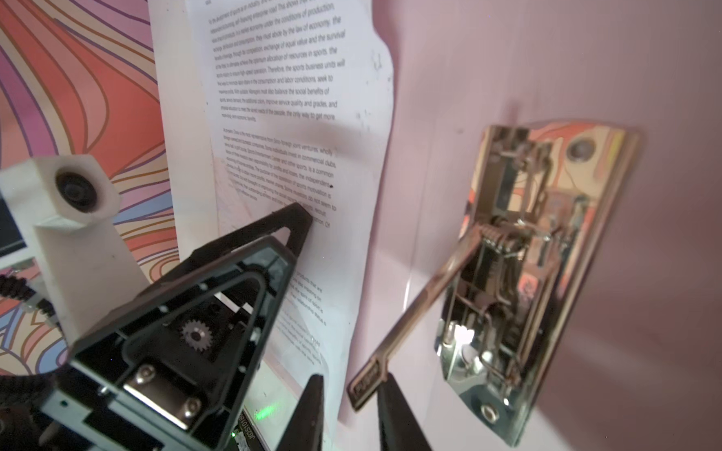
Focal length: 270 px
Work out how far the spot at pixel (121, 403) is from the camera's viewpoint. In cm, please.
Around 10.0 cm.
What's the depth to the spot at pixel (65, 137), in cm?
That's 35.8 cm.
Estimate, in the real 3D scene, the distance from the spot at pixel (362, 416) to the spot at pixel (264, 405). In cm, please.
Around 16.9 cm, point to point.
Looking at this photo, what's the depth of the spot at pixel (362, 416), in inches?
Somewhere near 6.6 in.
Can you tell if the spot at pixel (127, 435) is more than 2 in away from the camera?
yes
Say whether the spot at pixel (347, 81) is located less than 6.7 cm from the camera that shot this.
no
